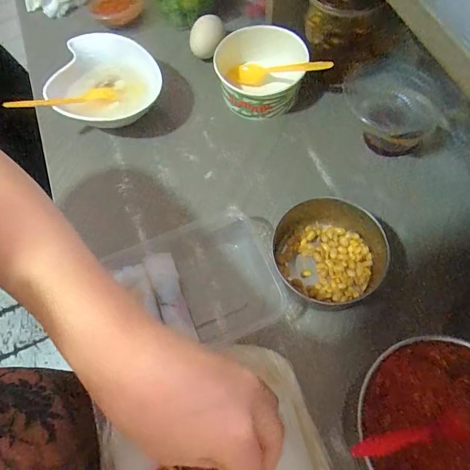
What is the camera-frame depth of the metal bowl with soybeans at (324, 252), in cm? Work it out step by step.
Edges: (272, 252), (390, 252)
Physical span parallel to the image plane ≈ 11.0 cm
Apparent span = 390 - 272 = 118 px
Focal length ≈ 380 px
Distance from the camera = focal length · physical span / apparent span = 380 · 11.0 / 118 = 35.4 cm
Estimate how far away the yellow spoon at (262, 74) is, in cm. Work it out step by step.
Edges: (236, 72), (332, 68)
Physical span parallel to the image plane ≈ 10.7 cm
Apparent span = √((332 - 236)² + (72 - 68)²) = 96 px
Distance from the camera = focal length · physical span / apparent span = 380 · 10.7 / 96 = 42.4 cm
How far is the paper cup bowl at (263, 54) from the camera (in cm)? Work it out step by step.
Edges: (213, 59), (309, 59)
Physical span parallel to the image plane ≈ 11.2 cm
Apparent span = 309 - 213 = 96 px
Distance from the camera = focal length · physical span / apparent span = 380 · 11.2 / 96 = 44.3 cm
